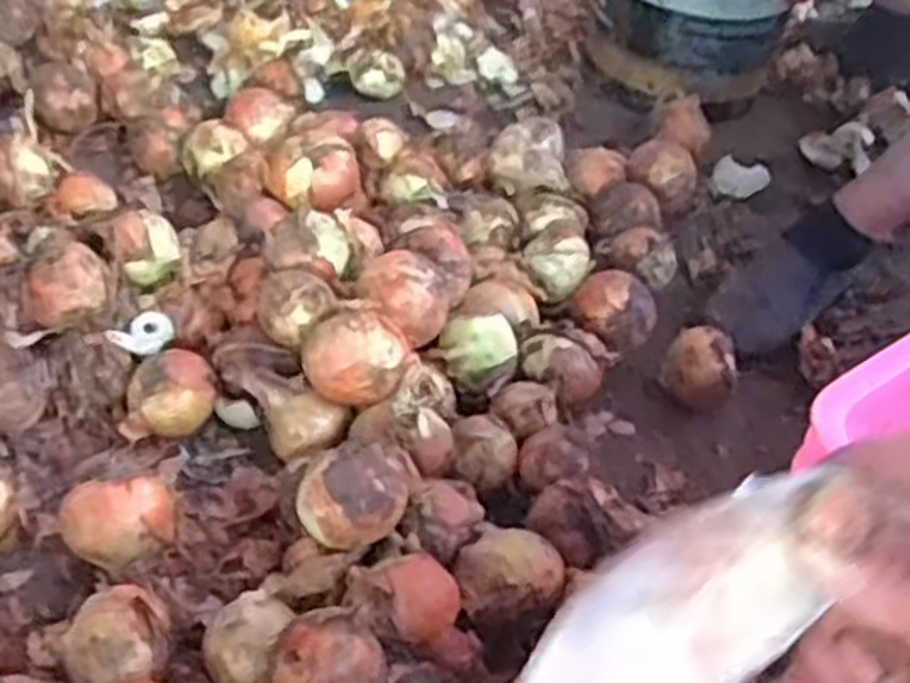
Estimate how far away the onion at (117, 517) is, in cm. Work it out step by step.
Edge pixels: (57, 523), (176, 523)
True span ≈ 9.5 cm
Span in pixels = 176 − 57 = 119 px
Focal length ≈ 1040 px
Depth = focal length × true span / span in pixels = 1040 × 9.5 / 119 = 83.0 cm
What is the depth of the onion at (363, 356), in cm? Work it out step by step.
Edge pixels: (318, 394), (390, 321)
True span ≈ 9.0 cm
Span in pixels = √((390 − 318)² + (394 − 321)²) = 103 px
Depth = focal length × true span / span in pixels = 1040 × 9.0 / 103 = 90.9 cm
